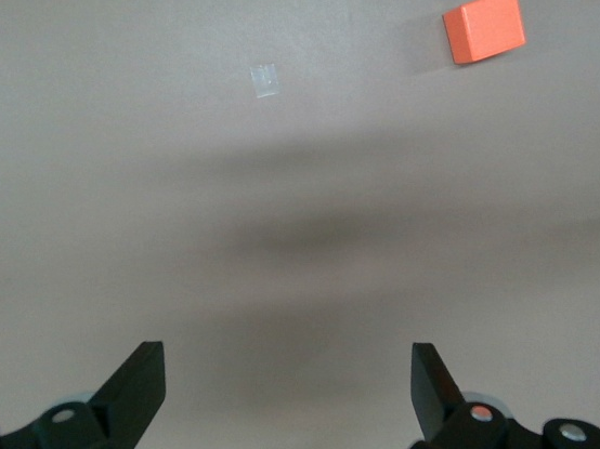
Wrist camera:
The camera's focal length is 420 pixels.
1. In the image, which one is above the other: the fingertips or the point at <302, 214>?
the point at <302, 214>
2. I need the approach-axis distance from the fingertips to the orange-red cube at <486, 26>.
~22.0 centimeters
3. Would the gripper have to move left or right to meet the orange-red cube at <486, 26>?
right
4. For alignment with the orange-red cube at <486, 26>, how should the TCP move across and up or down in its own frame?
right by 16.1 centimeters, up by 19.1 centimeters
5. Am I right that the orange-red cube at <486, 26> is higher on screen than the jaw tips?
yes
